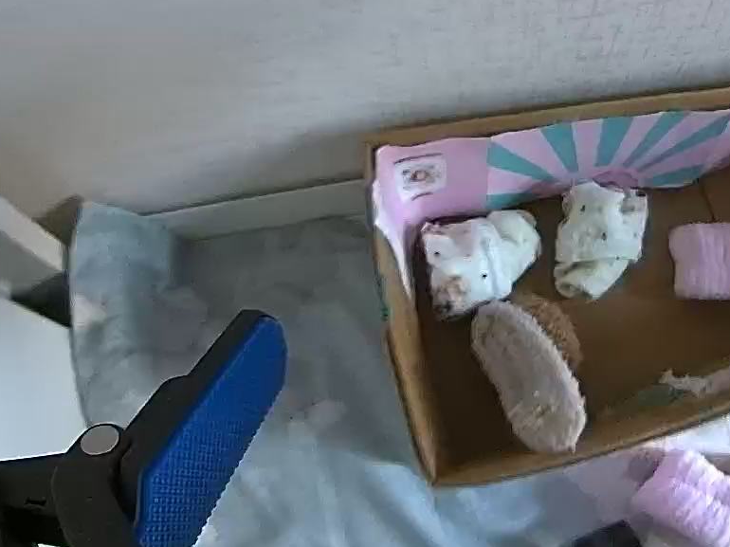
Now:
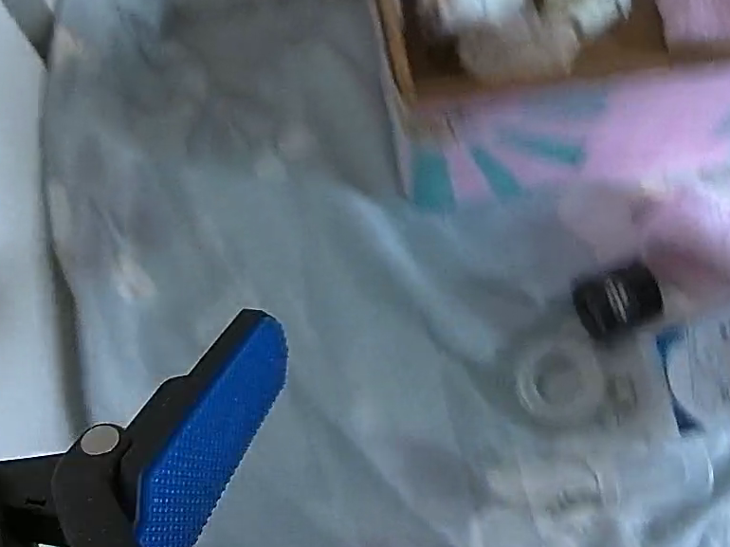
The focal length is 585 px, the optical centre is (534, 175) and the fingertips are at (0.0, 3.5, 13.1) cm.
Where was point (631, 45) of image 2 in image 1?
[641, 292]
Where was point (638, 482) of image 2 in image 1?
out of view
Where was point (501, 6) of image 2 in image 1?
[513, 283]
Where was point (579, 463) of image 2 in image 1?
out of view
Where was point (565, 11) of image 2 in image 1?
[577, 283]
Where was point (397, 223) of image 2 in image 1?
[424, 490]
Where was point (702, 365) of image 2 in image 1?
out of view
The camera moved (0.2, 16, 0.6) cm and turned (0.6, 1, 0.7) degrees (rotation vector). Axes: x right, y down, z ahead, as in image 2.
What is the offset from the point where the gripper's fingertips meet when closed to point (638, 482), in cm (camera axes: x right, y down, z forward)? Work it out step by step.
In image 1: out of view, so can't triangulate
Depth ≈ 24.6 cm
Right of the camera ≈ 4.9 cm
Down from the camera ≈ 14.6 cm
Offset = (right, down, depth) − fingertips = (4.9, 14.6, 24.6) − (0.0, 3.5, 13.1) = (4.9, 11.1, 11.5) cm
If I closed now, would that point be between the fingertips? no
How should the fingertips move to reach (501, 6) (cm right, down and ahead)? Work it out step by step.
In image 1: (513, 283)
Lens distortion: small
With the camera's turn undone = (513, 283) rotated by (-0.6, -1, -0.7) degrees = (504, 290)
Shift in y = 290 − 6 = 284 px
Pixels from centre = 290 − 175 = 115 px
Depth = (focal length × move down − pixels from centre × move ahead) ÷ shift = (585 × 16 − 115 × 0.6) ÷ 284 = (9360 − 69) ÷ 284 = 9291 ÷ 284 = 32.7 cm
Right of the camera ≈ -1.9 cm
Down from the camera ≈ -9.7 cm
Offset = (right, down, depth) − fingertips = (-1.9, -9.7, 32.7) − (0.0, 3.5, 13.1) = (-1.9, -13.2, 19.6) cm
If I closed now, would that point be between the fingertips? no
